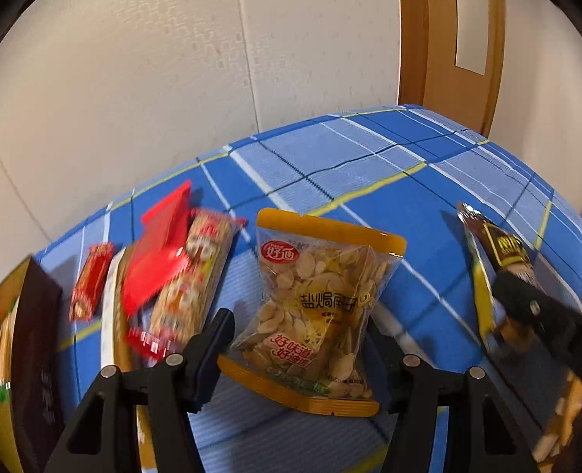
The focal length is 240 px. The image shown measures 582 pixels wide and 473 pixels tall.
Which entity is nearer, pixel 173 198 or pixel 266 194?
pixel 173 198

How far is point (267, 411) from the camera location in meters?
0.10

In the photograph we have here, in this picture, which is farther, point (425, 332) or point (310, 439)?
point (425, 332)

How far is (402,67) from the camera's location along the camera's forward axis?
408 mm

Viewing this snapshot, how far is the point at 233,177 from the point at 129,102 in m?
0.19

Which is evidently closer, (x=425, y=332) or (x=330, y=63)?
(x=425, y=332)

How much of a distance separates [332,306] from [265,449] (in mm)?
81

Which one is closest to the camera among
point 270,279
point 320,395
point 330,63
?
point 320,395

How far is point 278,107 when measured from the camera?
1.146 feet

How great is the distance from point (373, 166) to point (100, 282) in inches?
11.29

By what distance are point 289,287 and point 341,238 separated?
0.03m

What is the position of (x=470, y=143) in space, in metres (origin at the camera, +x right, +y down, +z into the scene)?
(0.296, -0.160, 0.287)

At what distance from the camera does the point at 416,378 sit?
0.06 metres

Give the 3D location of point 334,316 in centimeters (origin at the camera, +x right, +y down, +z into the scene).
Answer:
(1.8, 3.3, 9.5)

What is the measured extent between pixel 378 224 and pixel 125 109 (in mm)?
330

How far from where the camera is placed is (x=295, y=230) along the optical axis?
0.366ft

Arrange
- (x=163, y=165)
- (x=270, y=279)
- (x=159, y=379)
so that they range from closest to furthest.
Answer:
(x=159, y=379) < (x=270, y=279) < (x=163, y=165)

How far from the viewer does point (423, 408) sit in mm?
46

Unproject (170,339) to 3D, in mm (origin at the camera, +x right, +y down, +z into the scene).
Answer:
(-64, 54, 106)

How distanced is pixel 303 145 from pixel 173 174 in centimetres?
16.5

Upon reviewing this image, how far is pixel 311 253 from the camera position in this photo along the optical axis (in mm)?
107

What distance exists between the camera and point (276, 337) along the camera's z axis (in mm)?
95

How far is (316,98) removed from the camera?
37.1cm
